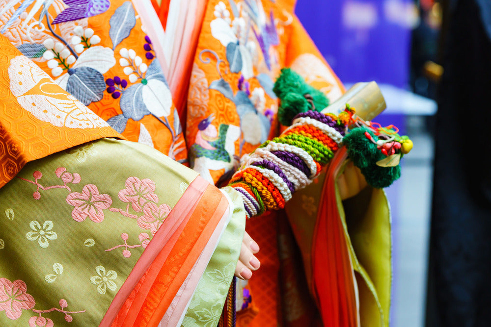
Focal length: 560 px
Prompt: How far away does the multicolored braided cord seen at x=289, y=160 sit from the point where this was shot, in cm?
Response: 72.8

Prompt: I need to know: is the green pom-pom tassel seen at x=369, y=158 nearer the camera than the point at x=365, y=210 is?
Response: yep

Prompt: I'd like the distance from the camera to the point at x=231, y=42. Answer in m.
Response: 0.837

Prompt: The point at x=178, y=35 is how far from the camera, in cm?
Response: 80.2

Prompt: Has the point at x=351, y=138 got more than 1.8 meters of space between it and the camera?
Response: nope

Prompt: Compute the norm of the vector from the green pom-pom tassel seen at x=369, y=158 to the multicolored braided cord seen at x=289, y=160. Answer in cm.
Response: 11.1

